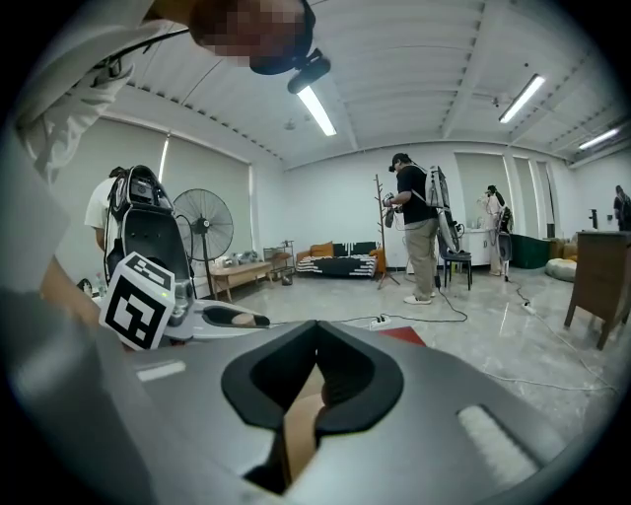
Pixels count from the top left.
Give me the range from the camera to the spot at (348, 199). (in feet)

10.2ft.

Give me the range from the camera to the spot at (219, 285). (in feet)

6.0ft.

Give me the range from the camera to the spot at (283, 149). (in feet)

9.6ft.

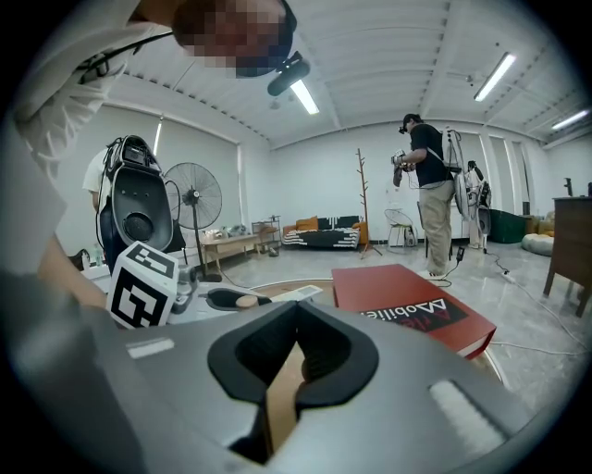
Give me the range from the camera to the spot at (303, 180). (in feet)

10.7ft.

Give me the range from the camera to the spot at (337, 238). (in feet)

8.1ft.

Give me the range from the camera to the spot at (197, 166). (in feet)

4.3ft.

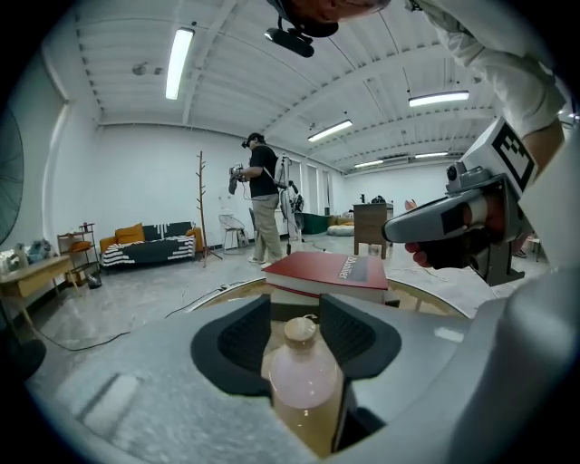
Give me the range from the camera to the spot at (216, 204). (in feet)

8.9ft.

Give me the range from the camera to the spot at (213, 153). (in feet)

8.3ft.

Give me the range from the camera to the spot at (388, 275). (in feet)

3.9ft.

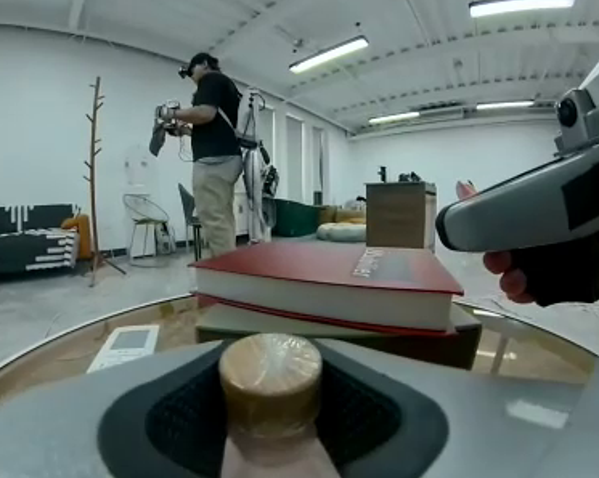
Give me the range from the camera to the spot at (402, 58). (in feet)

9.9ft.

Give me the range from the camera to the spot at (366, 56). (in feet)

10.4ft.

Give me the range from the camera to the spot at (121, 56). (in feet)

6.6ft.

